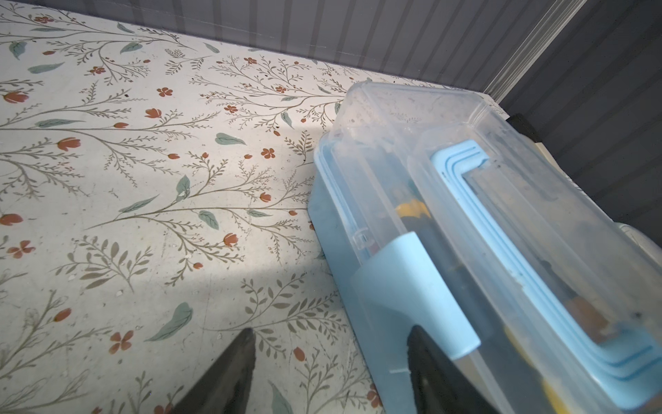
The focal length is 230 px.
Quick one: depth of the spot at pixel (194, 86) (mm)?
297 millimeters.
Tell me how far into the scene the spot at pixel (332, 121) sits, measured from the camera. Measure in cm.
34.4 centimeters.
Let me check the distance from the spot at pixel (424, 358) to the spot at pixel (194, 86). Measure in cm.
35.7 centimeters.
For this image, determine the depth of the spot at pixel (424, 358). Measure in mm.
78 millimeters.
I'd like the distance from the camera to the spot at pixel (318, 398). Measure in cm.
15.7 centimeters.
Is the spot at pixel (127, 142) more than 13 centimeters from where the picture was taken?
Yep.
